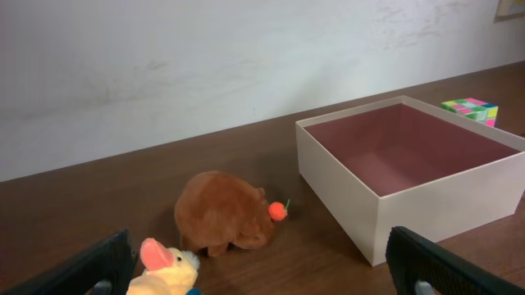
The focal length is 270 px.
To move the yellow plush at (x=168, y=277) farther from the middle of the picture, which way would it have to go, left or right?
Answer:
left
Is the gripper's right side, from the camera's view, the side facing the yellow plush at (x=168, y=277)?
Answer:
no
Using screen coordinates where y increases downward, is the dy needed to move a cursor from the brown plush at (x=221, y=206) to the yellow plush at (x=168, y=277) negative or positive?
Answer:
positive
